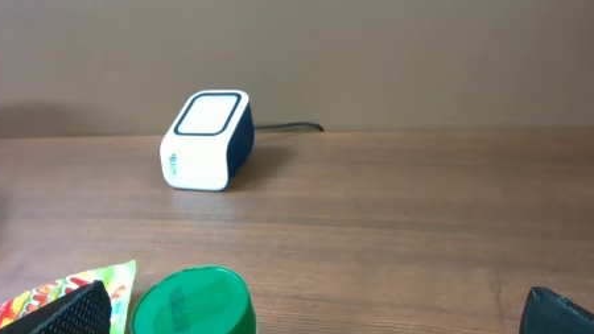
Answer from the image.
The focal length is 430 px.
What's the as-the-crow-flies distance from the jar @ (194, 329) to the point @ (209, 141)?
about 31.0 centimetres
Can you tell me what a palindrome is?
A palindrome is a word or phrase that reads the same forwards and backwards, such as "level".
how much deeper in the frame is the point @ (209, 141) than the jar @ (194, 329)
about 28.5 centimetres
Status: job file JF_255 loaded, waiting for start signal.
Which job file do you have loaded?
JF_255
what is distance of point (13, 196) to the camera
about 58.1 centimetres
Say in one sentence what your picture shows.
It shows a wood-look tabletop with a white and dark blue boxy device, a green-topped round container and a colourful packet on it.
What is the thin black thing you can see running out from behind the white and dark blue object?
A cable
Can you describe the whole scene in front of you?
I see a brown wood-look surface with a plain greyish wall behind it. A boxy white and dark blue device with a black cable stands near the back, and a round green-topped container and a colourful packet are near the front. Dark tips, probably my gripper's fingers, show at the lower left and right corners.
